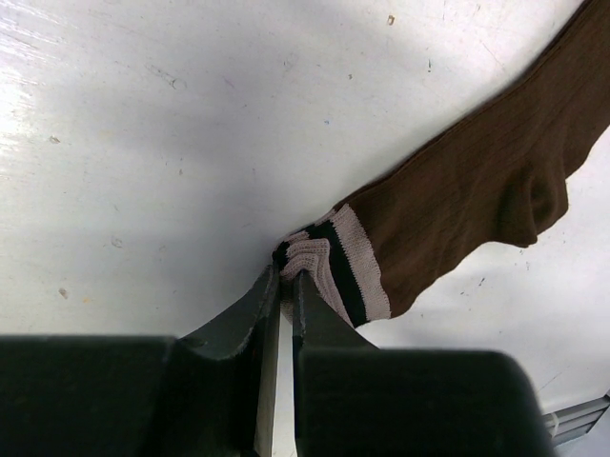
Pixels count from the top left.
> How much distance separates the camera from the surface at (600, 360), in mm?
438 mm
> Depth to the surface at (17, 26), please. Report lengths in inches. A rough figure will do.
3 in
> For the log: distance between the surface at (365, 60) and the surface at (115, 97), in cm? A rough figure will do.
8 cm
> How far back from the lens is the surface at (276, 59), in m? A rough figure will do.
0.12 m
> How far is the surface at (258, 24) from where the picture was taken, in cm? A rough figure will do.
11 cm
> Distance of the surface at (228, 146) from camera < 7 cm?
no
